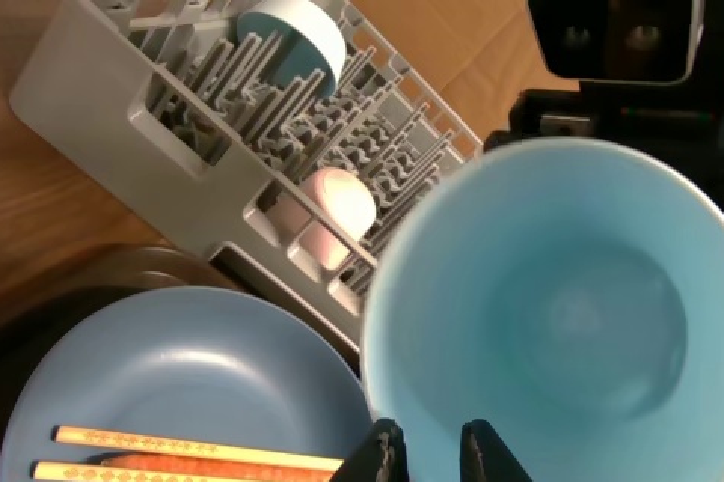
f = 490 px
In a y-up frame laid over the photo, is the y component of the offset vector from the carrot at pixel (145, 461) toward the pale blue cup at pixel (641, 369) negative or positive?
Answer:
positive
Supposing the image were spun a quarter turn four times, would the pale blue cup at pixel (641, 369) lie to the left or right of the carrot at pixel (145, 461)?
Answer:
right
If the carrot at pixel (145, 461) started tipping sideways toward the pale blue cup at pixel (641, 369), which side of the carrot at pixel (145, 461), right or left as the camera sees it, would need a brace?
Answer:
right
